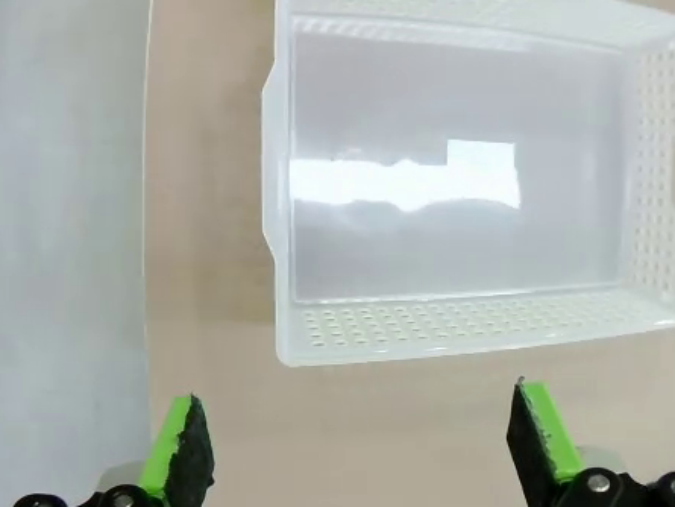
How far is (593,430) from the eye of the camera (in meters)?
0.415

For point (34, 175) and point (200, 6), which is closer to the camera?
point (200, 6)

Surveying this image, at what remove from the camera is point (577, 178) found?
37.3 cm

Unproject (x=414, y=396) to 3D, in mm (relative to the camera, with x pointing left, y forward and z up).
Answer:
(-55, 381, -102)

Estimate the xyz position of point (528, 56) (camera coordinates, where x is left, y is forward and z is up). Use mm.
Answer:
(-134, 351, 137)

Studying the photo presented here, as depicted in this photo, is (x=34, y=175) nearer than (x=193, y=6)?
No

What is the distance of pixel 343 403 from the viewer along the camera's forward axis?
0.372 metres

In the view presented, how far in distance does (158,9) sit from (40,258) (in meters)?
0.980

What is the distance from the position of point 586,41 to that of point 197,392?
0.372 m

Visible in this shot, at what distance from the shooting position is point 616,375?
1.345 ft

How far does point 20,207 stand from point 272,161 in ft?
3.456

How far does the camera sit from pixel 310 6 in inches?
12.17

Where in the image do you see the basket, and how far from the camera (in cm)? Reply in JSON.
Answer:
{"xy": [464, 324], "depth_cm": 32.8}

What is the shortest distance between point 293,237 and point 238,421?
132 millimetres

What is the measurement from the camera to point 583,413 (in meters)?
0.410

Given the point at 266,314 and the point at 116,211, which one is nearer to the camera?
the point at 266,314

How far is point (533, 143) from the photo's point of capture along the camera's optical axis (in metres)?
0.363

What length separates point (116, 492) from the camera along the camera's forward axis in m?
0.097
